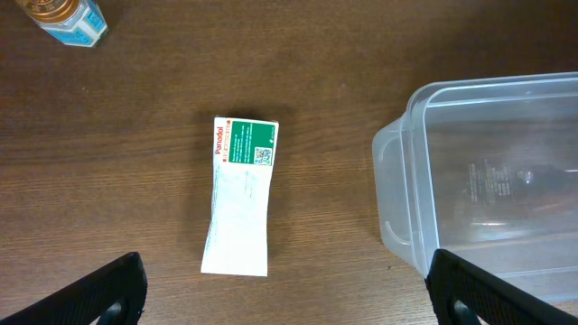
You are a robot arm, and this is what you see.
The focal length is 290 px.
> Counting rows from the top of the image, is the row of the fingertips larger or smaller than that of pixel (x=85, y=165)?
Larger.
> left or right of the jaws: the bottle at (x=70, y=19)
Left.
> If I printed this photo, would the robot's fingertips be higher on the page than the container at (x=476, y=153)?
No.
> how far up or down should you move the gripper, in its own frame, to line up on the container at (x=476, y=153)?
Down 4.0 cm.
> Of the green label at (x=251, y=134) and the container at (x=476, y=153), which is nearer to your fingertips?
The green label.
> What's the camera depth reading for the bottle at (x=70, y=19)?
21.7 cm.
